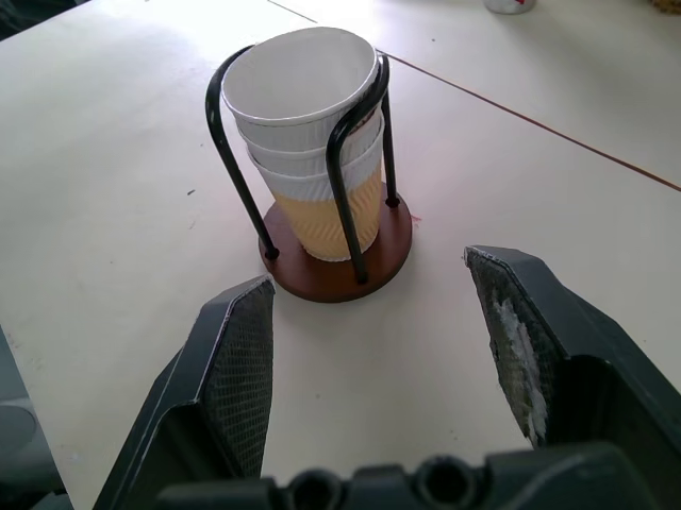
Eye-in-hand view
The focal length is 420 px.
<question>quick q: pixel 575,142 under 10 cm from the cam? Write 1 for yes and 0 for no.</question>
<answer>0</answer>
<question>What is the distance between pixel 648,175 and pixel 59,258, measured point to point in cm? No need to be exact.</question>
<answer>42 cm</answer>
<question>Depth comparison between pixel 417,251 and pixel 220,40: which is farther?</question>
<answer>Pixel 220,40</answer>
<question>Kindly provide the distance between pixel 220,40 and pixel 575,142. Measure in cm. No need to be exact.</question>
<answer>38 cm</answer>
<question>If you measured straight from pixel 80,250 to pixel 417,251 with a ruler, what would you get in cm? No need to be exact.</question>
<answer>24 cm</answer>
<question>Estimate depth: pixel 86,375. Measure in cm. No need to be exact.</question>
<answer>25 cm</answer>
<question>For this image, is pixel 648,175 less than 15 cm away from the camera? Write 1 for yes and 0 for no.</question>
<answer>0</answer>
<question>What distance is pixel 80,250 from the camera at in cm? No need to be exact.</question>
<answer>30 cm</answer>
